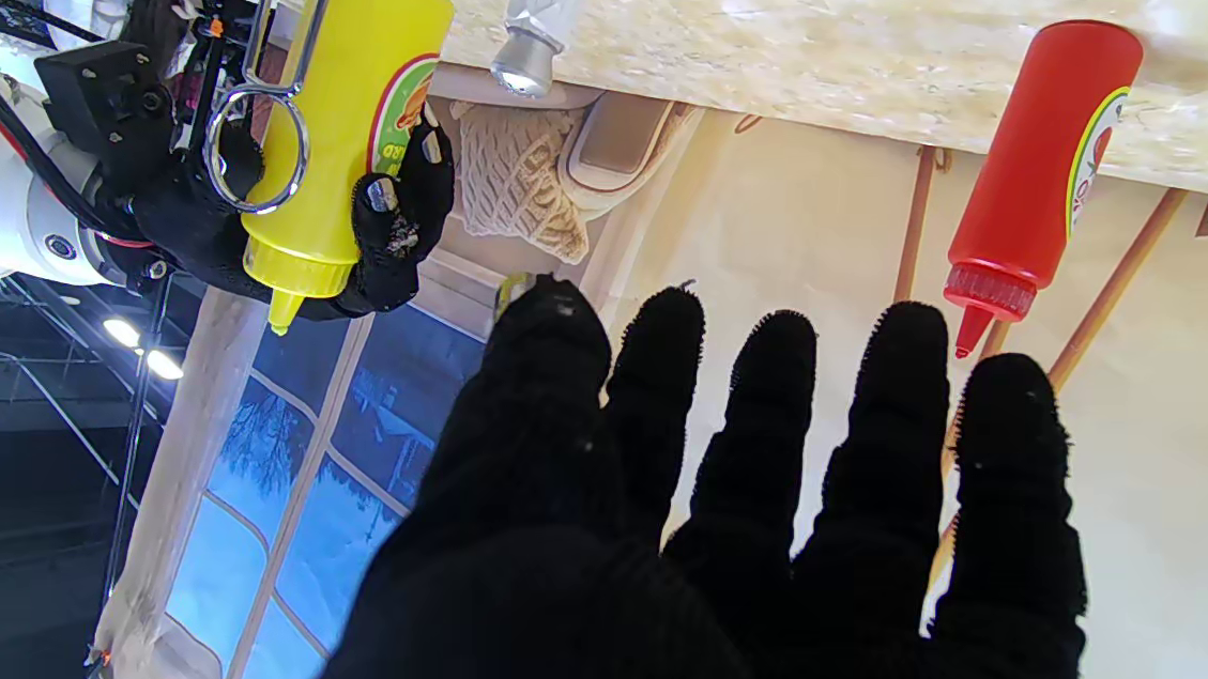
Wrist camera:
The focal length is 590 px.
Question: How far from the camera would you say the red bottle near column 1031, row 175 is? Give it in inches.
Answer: 10 in.

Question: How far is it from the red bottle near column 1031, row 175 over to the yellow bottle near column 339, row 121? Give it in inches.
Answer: It's about 11 in.

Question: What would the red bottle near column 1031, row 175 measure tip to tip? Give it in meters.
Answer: 0.16 m, roughly.

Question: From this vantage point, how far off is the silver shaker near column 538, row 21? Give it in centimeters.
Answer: The camera is 34 cm from the silver shaker near column 538, row 21.

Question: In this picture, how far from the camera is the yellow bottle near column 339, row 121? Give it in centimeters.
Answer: It's roughly 22 cm from the lens.

